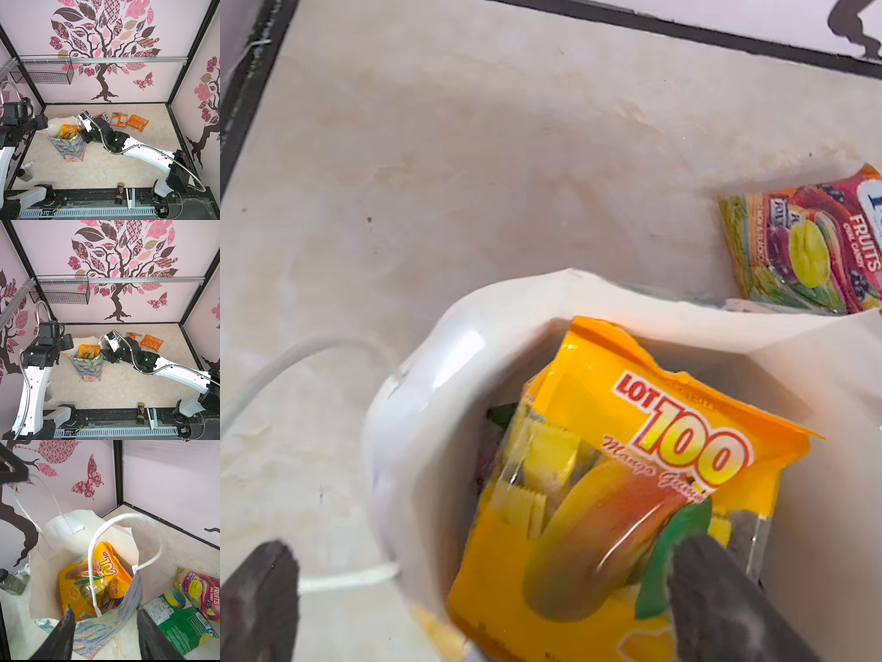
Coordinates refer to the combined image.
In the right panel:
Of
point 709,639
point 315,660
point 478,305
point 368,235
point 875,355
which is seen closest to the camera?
point 709,639

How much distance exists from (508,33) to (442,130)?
12.6 cm

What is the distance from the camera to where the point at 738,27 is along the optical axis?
0.612 meters

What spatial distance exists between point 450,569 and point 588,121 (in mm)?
386

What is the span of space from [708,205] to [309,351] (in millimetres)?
364

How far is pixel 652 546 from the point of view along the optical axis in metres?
0.280

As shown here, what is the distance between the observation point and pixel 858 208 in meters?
0.514

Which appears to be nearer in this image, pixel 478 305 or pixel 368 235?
pixel 478 305

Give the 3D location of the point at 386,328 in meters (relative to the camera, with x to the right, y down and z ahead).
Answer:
(-0.134, -0.004, 0.461)

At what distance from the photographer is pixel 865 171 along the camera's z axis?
530 millimetres

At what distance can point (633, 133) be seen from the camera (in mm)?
547

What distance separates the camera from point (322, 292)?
18.04 inches

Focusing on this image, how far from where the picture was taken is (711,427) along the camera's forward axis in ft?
0.968

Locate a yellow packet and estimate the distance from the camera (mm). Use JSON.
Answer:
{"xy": [611, 514], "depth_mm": 284}

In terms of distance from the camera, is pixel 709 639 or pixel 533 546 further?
pixel 533 546

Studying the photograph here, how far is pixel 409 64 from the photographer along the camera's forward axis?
523mm

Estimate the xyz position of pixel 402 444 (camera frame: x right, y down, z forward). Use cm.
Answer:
(-5.8, 3.9, 22.8)

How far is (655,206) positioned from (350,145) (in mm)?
278
